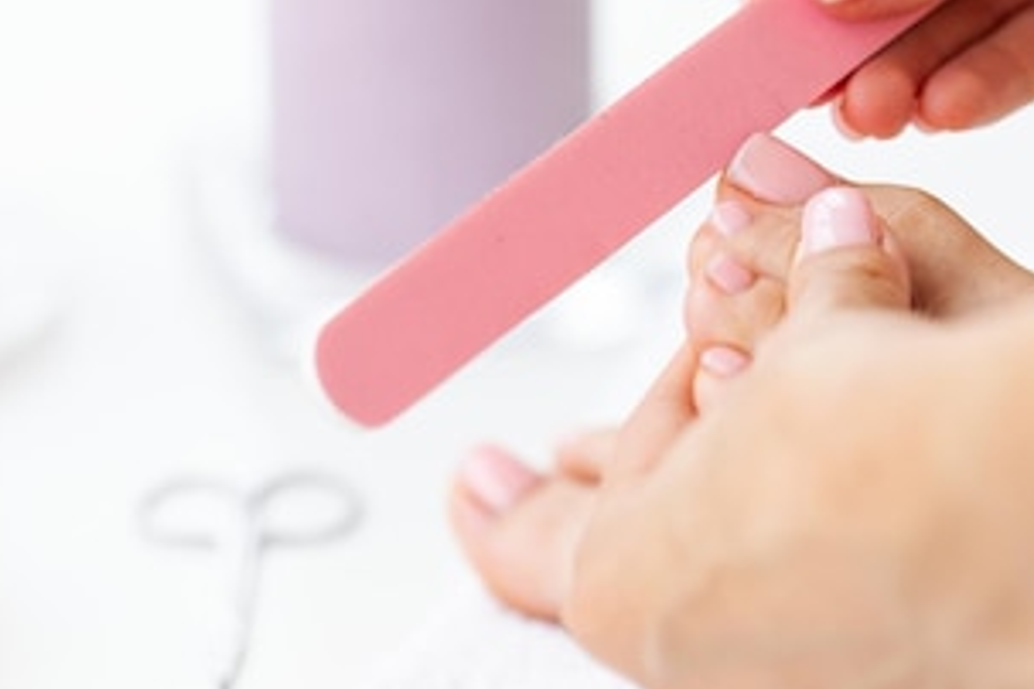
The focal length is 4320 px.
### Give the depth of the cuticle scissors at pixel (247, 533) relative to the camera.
About 905mm.

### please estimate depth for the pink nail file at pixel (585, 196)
About 811mm.

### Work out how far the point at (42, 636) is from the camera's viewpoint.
About 884mm.

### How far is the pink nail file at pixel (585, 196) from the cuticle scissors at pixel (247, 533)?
About 135mm.

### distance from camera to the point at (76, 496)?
About 928mm.

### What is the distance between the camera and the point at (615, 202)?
About 812mm.

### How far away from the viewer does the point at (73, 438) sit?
About 947mm.

